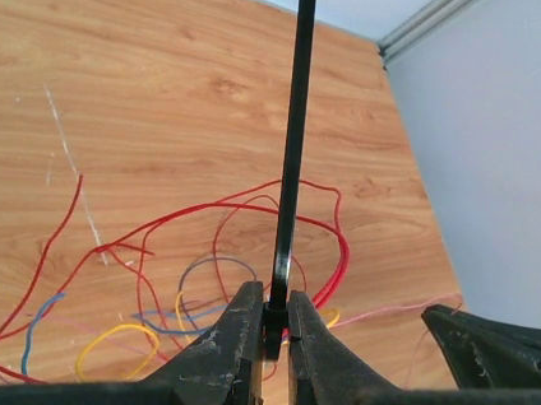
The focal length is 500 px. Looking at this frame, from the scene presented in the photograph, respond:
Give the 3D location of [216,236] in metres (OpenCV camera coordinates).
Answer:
(-0.054, 0.034, 0.494)

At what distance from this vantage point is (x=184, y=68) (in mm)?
557

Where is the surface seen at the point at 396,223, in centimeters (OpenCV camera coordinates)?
(17.8, 3.0, 70.4)

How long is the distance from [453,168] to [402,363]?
1.231 feet

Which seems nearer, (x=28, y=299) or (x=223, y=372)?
(x=223, y=372)

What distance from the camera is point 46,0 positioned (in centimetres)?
47.5

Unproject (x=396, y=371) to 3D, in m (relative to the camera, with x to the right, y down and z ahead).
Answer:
(0.152, 0.204, 0.586)

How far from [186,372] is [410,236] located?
0.671 m

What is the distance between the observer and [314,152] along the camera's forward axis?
0.646 metres

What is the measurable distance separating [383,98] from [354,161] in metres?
0.176

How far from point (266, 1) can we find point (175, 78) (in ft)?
0.816

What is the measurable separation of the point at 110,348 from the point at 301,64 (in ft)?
1.051

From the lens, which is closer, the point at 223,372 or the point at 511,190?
the point at 223,372

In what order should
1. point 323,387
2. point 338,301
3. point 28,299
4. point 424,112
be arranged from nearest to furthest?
1. point 323,387
2. point 28,299
3. point 338,301
4. point 424,112

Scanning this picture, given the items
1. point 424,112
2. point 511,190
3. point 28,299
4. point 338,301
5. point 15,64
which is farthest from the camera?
point 424,112

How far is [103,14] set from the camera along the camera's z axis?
1.682 feet

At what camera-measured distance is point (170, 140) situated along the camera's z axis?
504 millimetres

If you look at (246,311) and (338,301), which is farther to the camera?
(338,301)

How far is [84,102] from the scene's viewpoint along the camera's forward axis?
459 mm

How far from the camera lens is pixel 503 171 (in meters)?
0.772

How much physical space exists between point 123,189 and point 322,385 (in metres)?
0.401

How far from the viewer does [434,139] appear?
86.2 cm

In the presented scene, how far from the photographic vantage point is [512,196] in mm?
761
